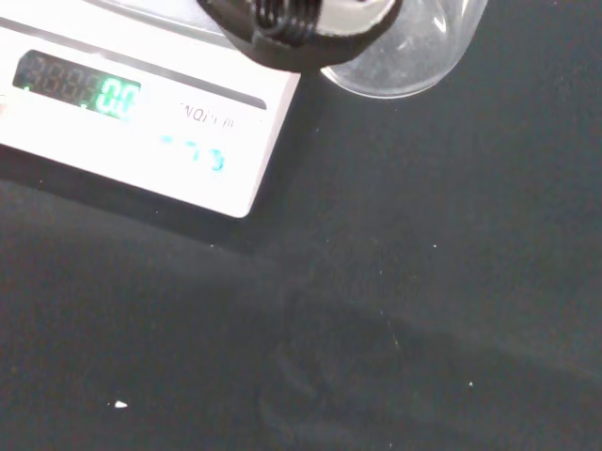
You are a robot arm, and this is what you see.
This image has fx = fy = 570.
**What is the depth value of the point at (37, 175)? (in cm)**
36.5 cm

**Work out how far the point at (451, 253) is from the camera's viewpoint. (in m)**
0.382 m

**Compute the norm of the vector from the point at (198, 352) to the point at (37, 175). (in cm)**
15.4 cm

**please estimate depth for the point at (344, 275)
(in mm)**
365 mm

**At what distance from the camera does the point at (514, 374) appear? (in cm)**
35.3 cm

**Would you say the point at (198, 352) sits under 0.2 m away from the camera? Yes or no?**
no

